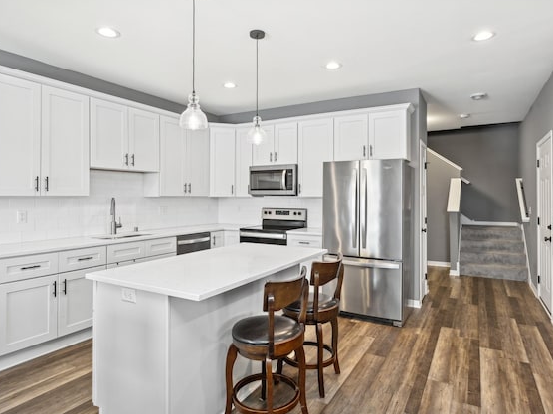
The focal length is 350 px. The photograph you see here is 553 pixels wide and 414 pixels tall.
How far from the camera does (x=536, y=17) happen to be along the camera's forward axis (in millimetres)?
2574

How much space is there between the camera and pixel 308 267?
4287 millimetres

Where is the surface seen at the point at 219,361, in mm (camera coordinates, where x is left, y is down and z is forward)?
(341, 930, 2127)

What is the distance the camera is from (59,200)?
3693mm

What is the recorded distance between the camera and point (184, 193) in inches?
192

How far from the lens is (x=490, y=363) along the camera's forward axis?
2.82m

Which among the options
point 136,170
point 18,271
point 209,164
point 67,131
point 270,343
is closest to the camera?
point 270,343

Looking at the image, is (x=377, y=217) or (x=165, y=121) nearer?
(x=377, y=217)

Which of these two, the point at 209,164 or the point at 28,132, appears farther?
the point at 209,164

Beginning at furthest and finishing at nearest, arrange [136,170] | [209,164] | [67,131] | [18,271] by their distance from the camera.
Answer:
1. [209,164]
2. [136,170]
3. [67,131]
4. [18,271]

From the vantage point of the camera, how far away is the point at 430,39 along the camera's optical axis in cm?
292

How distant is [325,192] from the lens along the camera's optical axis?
4.12 meters

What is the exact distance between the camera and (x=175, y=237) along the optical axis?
13.9ft

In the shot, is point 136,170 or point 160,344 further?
point 136,170

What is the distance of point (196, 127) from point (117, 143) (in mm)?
2090

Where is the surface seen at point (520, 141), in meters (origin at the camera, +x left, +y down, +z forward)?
(-4.66, -1.25, 6.57)

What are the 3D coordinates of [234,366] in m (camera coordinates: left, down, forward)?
(0.27, 1.03, 2.29)

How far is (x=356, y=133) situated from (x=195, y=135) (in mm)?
2247

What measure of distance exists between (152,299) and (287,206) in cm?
353

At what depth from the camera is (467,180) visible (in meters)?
7.48

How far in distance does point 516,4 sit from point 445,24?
1.53ft

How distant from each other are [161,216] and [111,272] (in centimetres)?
289

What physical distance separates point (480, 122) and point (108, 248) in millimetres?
6443
